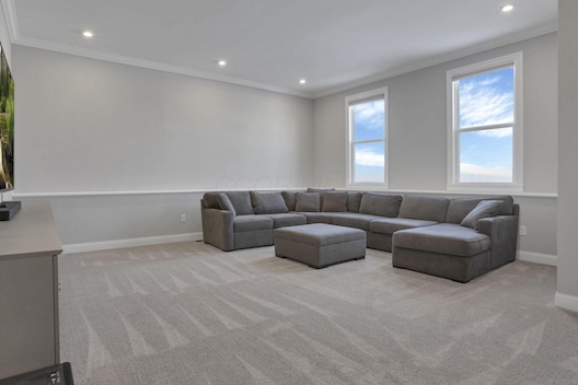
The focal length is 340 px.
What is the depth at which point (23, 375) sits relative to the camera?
1.17 m

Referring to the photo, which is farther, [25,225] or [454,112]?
[454,112]

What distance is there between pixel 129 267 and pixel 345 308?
2.58 m

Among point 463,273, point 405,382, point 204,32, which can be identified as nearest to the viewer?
point 405,382

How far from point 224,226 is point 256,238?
56 centimetres

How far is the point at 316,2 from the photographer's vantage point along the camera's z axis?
3.44m

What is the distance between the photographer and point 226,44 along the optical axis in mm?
4516

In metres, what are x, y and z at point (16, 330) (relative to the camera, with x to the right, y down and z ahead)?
(-0.93, 0.47, 1.16)

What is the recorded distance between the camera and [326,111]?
7090 mm

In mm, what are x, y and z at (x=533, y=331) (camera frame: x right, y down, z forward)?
(1644, 937, 2341)

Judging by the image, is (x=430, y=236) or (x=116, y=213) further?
(x=116, y=213)

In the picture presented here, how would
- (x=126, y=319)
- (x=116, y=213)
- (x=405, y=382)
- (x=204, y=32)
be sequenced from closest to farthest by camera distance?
(x=405, y=382)
(x=126, y=319)
(x=204, y=32)
(x=116, y=213)

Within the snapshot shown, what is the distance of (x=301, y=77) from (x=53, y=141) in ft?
13.1

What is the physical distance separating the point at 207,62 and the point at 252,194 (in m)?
2.22

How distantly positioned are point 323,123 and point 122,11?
441 centimetres

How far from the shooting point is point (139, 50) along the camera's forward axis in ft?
15.4

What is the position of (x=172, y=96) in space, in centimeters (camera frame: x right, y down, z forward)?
(-189, -155, 544)

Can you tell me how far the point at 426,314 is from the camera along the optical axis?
8.61 feet

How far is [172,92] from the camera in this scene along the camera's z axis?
17.8 ft

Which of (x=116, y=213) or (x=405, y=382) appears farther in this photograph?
(x=116, y=213)

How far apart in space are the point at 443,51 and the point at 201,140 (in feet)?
13.0

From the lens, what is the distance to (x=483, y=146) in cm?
472

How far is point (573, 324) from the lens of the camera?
96.8 inches
